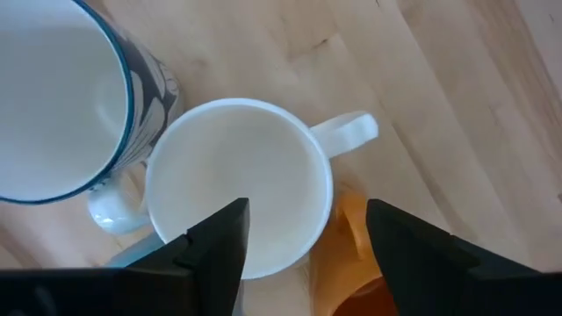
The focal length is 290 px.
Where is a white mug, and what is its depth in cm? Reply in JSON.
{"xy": [239, 150], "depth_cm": 14.2}
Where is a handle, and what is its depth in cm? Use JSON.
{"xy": [349, 130], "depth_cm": 14.1}
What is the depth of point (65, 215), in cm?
21.9
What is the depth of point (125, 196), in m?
0.12
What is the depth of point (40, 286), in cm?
3.5
